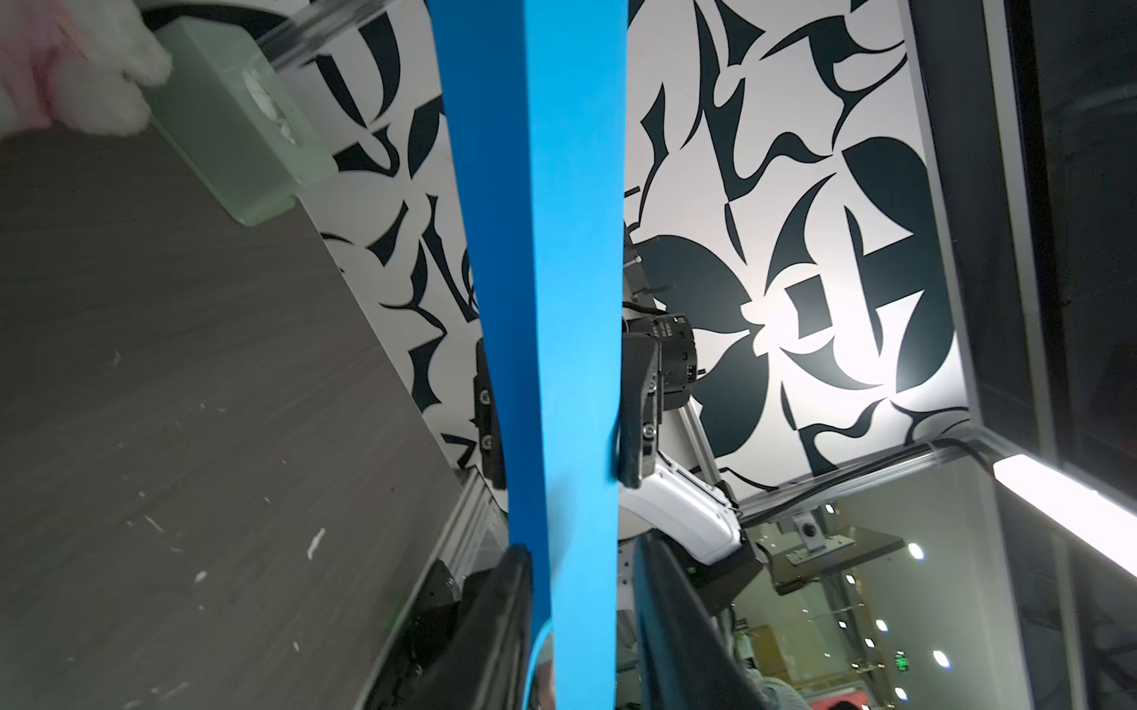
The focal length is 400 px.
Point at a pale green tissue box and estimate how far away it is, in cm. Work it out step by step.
Location: (231, 122)
Opposite edges: (177, 151), (280, 81)
Apparent span = √((280 − 177)² + (151 − 81)²) = 125 px
True span ≈ 15.1 cm
Distance = focal length × true span ÷ apparent span = 400 × 15.1 ÷ 125 = 48.3 cm
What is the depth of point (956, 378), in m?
0.71
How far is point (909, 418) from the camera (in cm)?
73.8
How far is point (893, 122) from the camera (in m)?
0.62
